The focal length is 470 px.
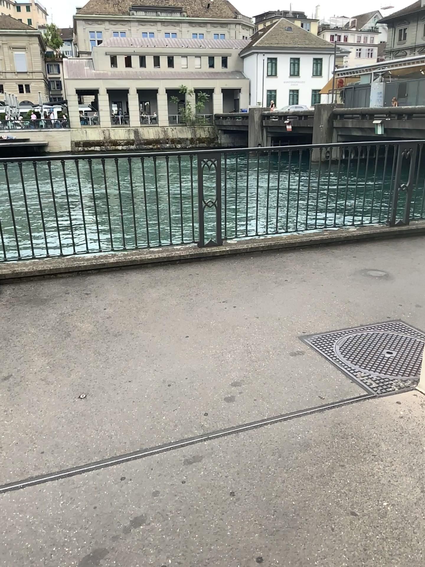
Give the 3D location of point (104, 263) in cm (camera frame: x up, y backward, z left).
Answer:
(14, -478, 109)

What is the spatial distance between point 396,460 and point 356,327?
1.33m

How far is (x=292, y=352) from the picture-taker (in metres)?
3.00

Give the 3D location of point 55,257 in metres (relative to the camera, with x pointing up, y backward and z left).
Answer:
(0.21, -4.79, 1.59)

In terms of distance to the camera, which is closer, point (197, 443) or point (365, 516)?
point (365, 516)

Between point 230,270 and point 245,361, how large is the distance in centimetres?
174

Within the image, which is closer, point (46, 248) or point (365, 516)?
point (365, 516)

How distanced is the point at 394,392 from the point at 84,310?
2348mm

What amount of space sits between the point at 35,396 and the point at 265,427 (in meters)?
1.27

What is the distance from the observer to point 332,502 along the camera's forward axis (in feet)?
5.97

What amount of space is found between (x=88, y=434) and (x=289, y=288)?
2291 mm

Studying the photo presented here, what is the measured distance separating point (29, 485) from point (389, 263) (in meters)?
3.85

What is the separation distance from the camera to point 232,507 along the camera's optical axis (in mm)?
1812

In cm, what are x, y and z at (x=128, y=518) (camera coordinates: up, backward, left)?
(-91, -179, 32)

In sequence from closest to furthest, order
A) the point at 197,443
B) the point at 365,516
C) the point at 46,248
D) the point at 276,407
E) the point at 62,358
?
the point at 365,516, the point at 197,443, the point at 276,407, the point at 62,358, the point at 46,248

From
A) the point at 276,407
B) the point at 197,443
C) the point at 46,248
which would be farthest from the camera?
the point at 46,248

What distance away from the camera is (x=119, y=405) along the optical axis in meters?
2.49

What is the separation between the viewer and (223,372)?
2.79 meters

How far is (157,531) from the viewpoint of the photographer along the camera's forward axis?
173 cm

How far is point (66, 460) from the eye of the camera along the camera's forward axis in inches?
83.0

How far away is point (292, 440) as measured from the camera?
2172 mm

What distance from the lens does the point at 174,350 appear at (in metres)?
3.08

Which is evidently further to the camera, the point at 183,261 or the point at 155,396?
the point at 183,261
